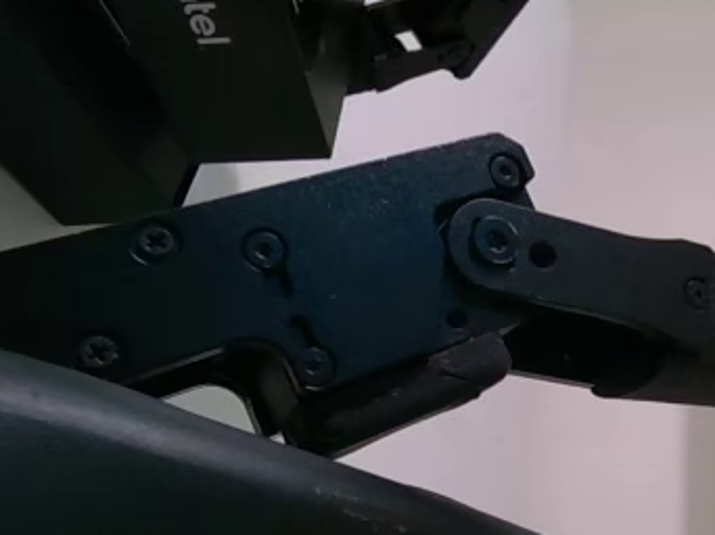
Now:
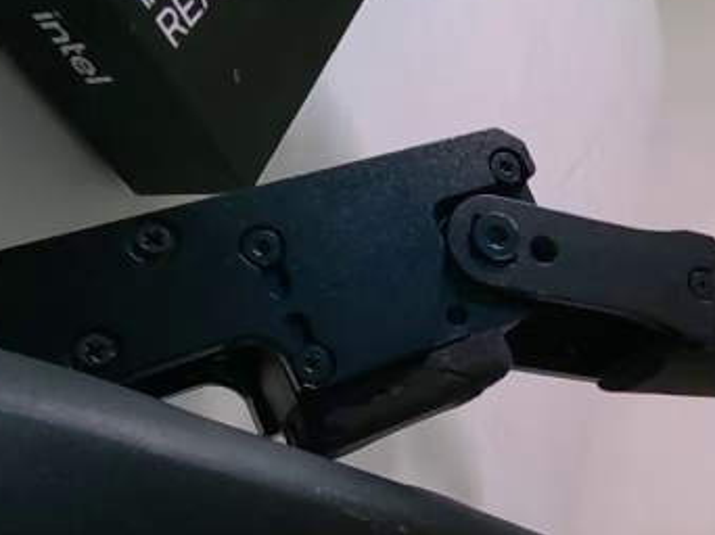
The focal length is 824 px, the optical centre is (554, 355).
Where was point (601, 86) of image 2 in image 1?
[512, 65]
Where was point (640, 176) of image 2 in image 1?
[558, 148]
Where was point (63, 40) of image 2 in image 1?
moved
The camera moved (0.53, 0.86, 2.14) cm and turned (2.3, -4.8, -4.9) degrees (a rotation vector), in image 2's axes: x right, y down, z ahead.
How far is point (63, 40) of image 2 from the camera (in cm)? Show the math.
Same point in image 1: it moved, so can't triangulate
Depth by eye ≈ 19.1 cm
